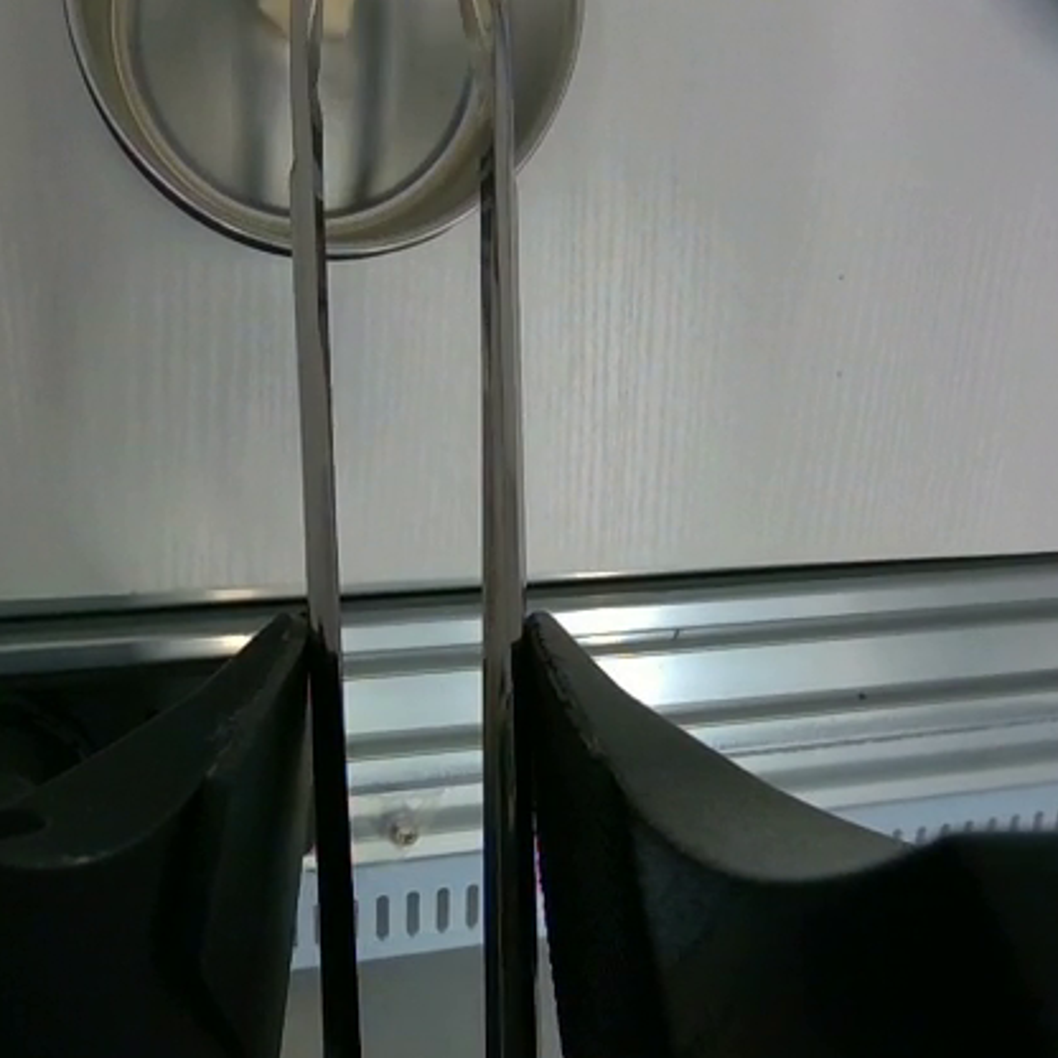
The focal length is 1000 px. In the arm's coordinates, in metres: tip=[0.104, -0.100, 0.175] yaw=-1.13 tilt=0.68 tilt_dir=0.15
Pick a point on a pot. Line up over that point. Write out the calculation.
Pot: pixel (192, 75)
Going straight down, the gripper lands at: (301, 452)
Gap right in the image ≈ -0.028 m
Gap up in the image ≈ 0.108 m
Image right, in the arm's axes = (cos(yaw), sin(yaw)) = (cos(-1.13), sin(-1.13)) = (0.427, -0.904)
Image up, in the arm's axes = (-sin(yaw), cos(yaw)) = (0.904, 0.427)
Move = gap right × image right + gap up × image up = -0.028 × (0.427, -0.904) + 0.108 × (0.904, 0.427) = (0.086, 0.071) m
Goal = tip + move = (0.104, -0.100) + (0.086, 0.071) = (0.190, -0.029) m
Length of the move = √(0.086² + 0.071²) = 0.112 m
Lined up before moving (within 0.02 m)? 0.112 ≥ 0.02, so no
